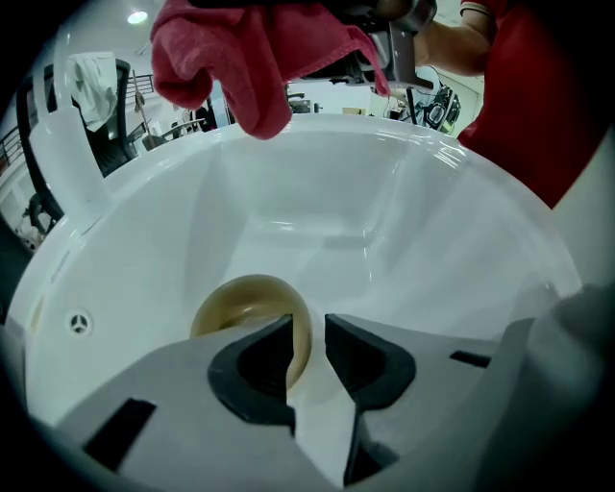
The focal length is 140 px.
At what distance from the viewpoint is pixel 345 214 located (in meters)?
0.225

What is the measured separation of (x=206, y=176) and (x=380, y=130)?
0.260 meters

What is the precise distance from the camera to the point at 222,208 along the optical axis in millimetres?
206

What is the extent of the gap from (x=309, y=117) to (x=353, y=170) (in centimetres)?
10.6

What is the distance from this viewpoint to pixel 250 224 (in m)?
0.247

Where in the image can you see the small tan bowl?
(251, 309)

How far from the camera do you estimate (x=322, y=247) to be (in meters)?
0.225

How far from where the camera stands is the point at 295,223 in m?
0.242

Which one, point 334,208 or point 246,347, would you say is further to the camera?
point 334,208

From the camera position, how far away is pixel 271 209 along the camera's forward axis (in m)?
0.239

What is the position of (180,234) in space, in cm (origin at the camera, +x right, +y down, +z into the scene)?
(-16.1, -1.1, 14.5)

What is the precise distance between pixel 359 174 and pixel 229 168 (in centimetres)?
20.4

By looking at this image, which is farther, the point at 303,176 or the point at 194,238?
the point at 303,176

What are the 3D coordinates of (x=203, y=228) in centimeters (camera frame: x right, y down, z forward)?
(-14.9, -2.2, 17.7)

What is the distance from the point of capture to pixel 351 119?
0.172m

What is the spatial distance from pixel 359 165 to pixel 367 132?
5.0 centimetres

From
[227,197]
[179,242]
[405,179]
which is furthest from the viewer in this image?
[227,197]

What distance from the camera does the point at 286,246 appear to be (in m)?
0.229

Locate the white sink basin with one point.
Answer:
(384,231)
